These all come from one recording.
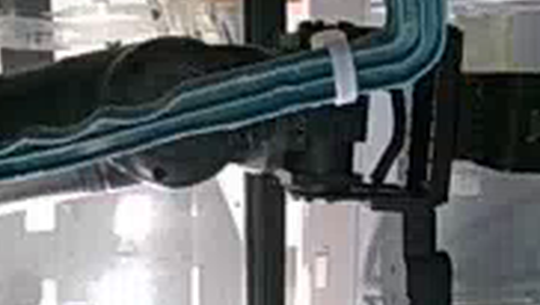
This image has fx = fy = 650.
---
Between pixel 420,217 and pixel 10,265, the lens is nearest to pixel 420,217.
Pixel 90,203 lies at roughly 64 cm from the camera.
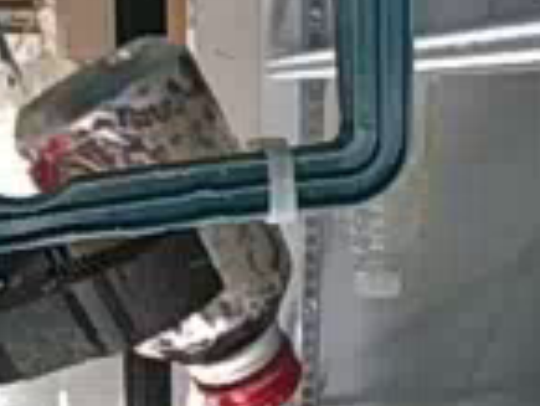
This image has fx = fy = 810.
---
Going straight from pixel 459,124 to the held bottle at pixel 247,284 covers 47 cm.
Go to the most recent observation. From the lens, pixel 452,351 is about 72 cm away.
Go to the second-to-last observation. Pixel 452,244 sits 67 cm from the camera.
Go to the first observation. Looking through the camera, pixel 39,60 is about 61 cm away.
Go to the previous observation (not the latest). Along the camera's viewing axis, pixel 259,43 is 61 cm out.
